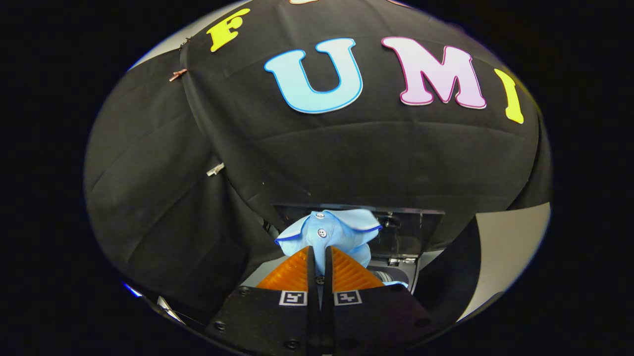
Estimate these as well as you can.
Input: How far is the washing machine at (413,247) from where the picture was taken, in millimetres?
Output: 311mm
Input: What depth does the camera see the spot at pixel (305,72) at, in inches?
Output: 16.1in
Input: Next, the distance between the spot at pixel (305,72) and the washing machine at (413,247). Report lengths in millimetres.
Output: 658mm
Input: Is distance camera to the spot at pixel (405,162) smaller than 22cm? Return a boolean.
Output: False
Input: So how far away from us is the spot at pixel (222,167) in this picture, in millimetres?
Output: 717mm
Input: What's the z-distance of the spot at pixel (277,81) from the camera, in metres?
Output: 0.446m
